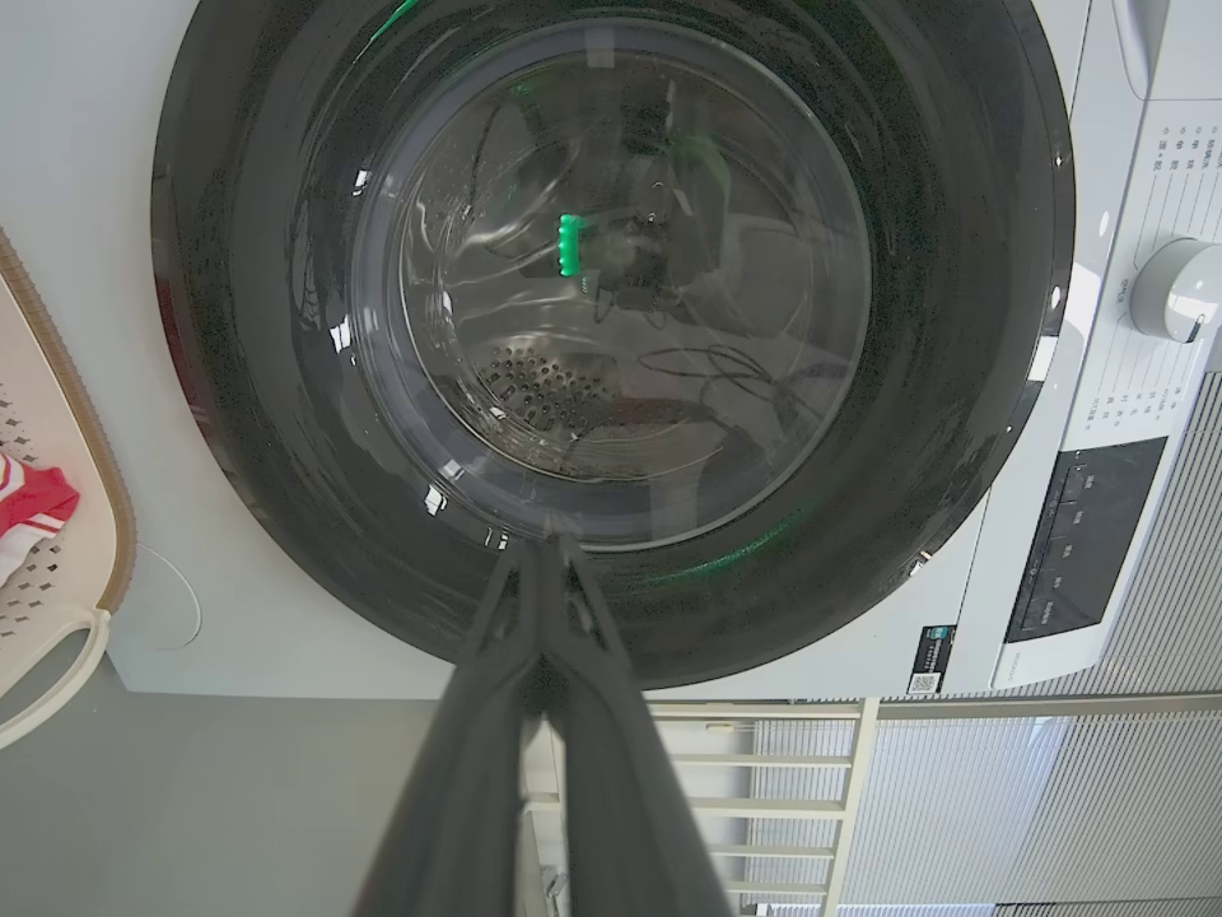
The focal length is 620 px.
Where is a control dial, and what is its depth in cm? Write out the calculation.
Position in the image: (1190, 282)
Edge pixels: (1175, 340), (1199, 241)
Size in pixels = √((1199 - 1175)² + (340 - 241)²) = 102 px
Real size ≈ 4.7 cm
Distance from the camera = focal length · real size / size in pixels = 620 · 4.7 / 102 = 28.6 cm
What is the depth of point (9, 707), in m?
0.316
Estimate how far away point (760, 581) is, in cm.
35.6
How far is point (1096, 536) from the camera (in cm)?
36.0
